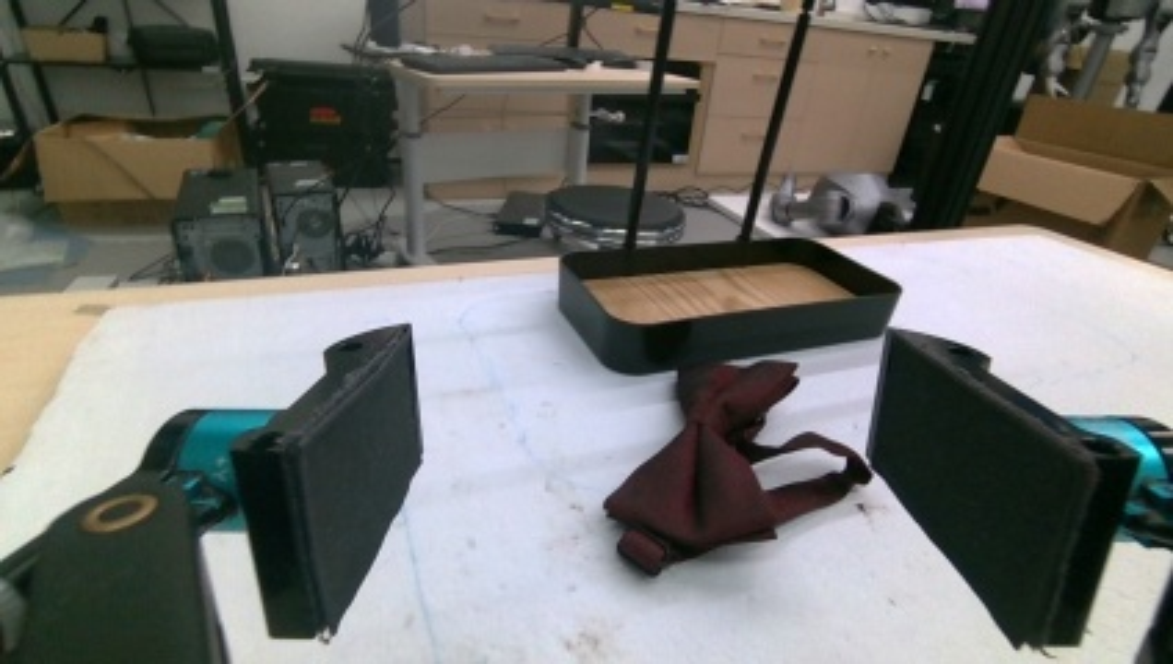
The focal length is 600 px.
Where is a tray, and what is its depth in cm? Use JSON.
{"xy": [723, 325], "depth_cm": 31.4}
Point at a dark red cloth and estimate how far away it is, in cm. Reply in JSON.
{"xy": [690, 504], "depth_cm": 21.3}
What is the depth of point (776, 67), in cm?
288.4
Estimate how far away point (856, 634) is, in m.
0.188
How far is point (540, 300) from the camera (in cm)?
37.7
